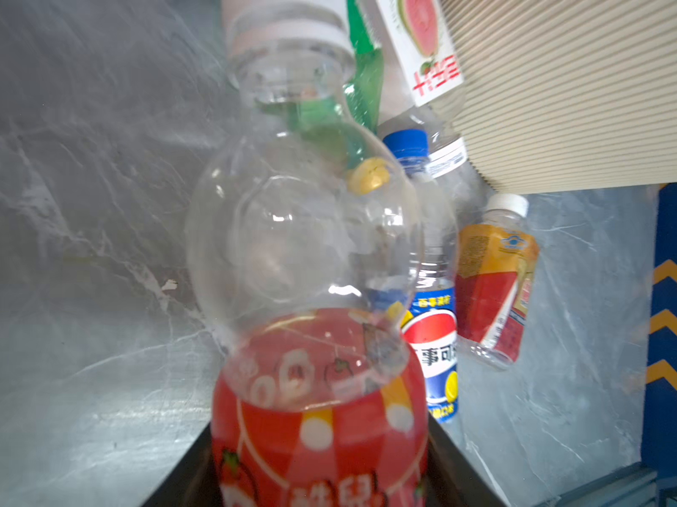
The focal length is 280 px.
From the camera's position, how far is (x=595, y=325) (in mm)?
405

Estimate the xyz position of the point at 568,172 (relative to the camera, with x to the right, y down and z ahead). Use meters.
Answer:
(0.180, -0.060, 0.233)

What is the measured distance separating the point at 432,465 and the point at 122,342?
15.8 cm

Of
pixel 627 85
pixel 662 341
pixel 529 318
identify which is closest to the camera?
pixel 627 85

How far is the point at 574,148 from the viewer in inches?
8.27

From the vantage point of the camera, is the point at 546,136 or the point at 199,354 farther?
the point at 546,136

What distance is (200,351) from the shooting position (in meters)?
0.166

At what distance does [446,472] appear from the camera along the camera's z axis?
6.9 cm

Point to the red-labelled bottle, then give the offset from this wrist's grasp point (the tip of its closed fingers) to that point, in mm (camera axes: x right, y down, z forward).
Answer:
(319, 421), offset (2, -18, -37)

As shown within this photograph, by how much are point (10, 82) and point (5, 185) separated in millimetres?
45

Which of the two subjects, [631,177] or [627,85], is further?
[631,177]

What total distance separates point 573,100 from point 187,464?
255 mm

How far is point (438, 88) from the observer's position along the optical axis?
19.0 cm

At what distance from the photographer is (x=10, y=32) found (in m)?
0.123

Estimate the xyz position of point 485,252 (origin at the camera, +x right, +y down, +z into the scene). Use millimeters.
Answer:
(114, -1, 228)

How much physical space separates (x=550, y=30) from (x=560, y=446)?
42.4 cm

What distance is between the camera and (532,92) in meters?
0.195

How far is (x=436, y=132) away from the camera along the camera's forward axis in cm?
19.9
